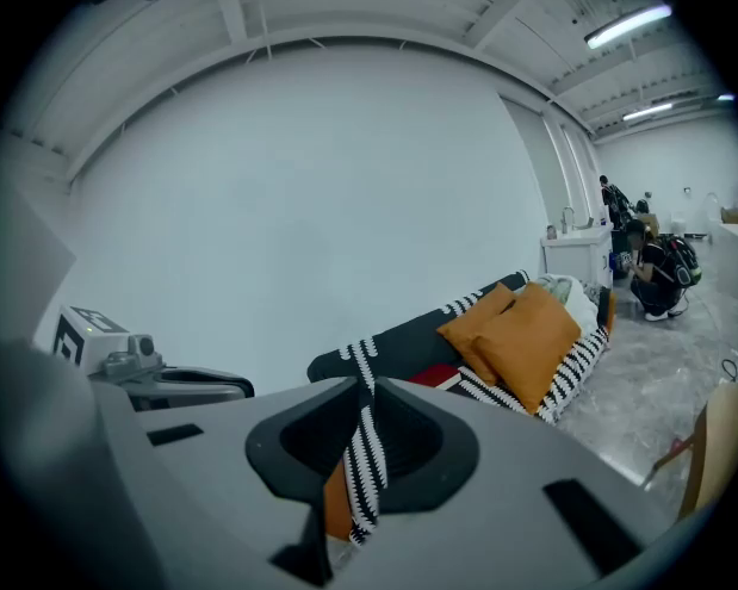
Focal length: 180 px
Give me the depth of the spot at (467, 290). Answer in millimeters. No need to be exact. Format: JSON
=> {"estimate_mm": 1034}
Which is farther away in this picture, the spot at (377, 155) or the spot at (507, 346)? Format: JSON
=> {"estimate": "spot at (377, 155)"}
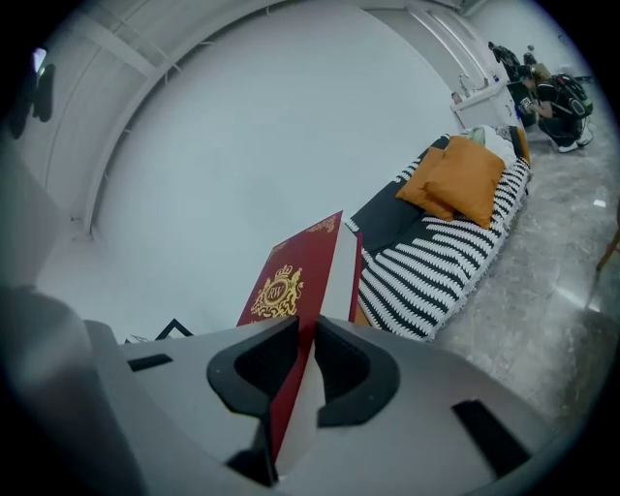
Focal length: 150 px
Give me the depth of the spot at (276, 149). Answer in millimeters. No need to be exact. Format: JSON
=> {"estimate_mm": 841}
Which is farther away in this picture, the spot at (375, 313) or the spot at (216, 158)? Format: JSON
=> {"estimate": "spot at (216, 158)"}
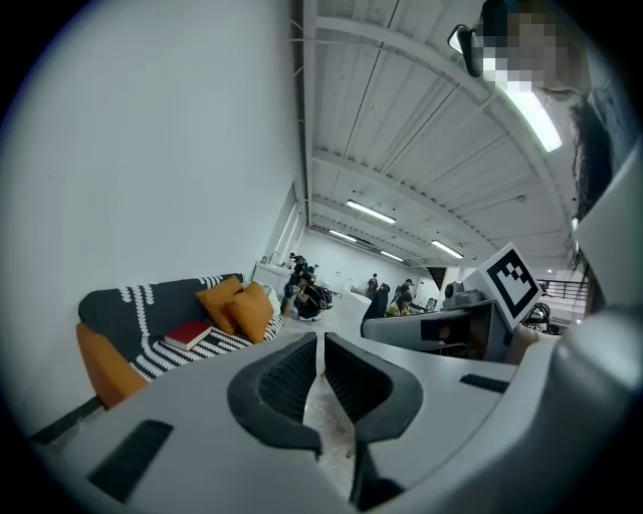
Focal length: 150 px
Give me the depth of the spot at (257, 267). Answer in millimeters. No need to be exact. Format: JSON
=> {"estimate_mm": 2152}
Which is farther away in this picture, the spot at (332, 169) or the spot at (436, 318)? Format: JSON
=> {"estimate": "spot at (332, 169)"}
